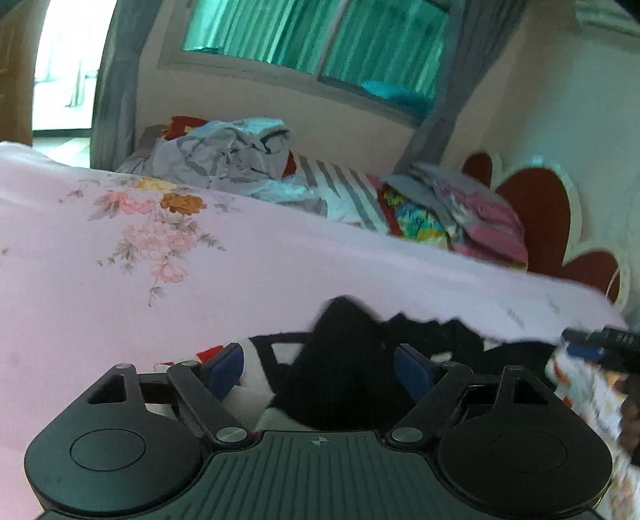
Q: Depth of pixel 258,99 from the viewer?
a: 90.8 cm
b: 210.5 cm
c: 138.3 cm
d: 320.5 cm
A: c: 138.3 cm
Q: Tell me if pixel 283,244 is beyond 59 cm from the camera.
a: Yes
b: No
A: b: No
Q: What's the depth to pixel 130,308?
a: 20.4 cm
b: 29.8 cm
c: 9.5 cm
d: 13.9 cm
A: a: 20.4 cm
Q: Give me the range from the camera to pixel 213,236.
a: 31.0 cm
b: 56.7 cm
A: a: 31.0 cm
